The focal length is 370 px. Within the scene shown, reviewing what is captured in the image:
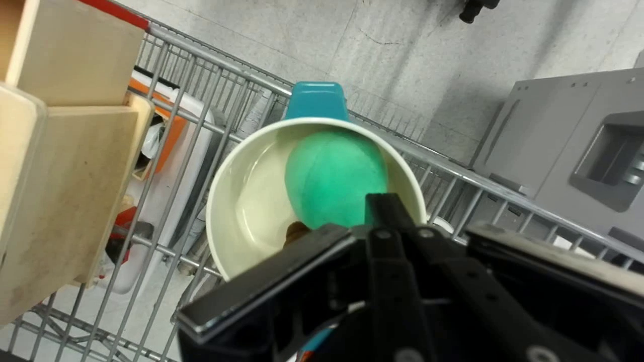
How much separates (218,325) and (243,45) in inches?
37.00

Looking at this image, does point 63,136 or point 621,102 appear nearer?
point 63,136

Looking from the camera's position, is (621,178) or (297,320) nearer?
(297,320)

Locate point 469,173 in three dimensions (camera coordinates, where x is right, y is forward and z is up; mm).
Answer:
(108, 269, 6)

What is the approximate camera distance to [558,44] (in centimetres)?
90.7

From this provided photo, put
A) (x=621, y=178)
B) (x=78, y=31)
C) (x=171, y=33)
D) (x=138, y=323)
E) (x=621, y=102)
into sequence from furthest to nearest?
(x=138, y=323)
(x=621, y=102)
(x=621, y=178)
(x=171, y=33)
(x=78, y=31)

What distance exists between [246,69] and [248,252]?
122mm

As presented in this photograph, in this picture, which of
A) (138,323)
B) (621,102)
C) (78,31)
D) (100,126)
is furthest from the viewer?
(138,323)

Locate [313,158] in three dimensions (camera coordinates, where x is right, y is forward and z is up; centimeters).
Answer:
(-0.4, 20.2, 1.2)

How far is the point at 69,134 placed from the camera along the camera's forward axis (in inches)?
7.47

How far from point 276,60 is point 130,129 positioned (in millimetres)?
737

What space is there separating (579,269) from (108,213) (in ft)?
0.927

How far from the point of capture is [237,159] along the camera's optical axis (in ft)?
0.636

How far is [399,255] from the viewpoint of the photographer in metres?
0.111

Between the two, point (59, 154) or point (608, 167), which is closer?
point (59, 154)

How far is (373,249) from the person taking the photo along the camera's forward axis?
0.381 feet

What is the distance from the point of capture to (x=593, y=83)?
1.944ft

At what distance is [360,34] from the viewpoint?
0.916m

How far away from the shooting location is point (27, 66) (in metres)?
0.164

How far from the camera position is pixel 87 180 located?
0.225 metres

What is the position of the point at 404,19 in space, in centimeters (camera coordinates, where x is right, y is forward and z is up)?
(20.5, 90.6, 39.6)

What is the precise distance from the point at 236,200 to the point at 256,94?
65.5cm

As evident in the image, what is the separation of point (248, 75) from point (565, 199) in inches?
20.22
